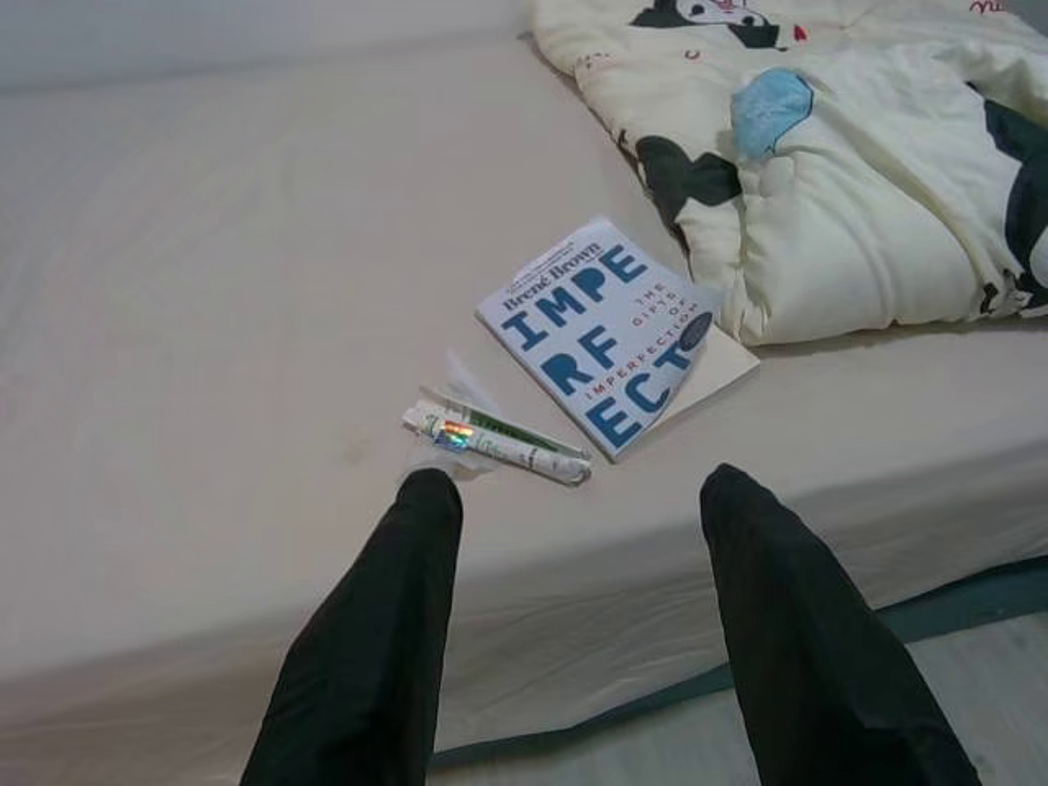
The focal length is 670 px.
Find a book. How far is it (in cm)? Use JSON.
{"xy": [613, 331], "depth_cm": 51.8}
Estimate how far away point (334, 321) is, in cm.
58.4
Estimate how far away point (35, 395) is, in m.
0.54
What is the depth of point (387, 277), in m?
0.62
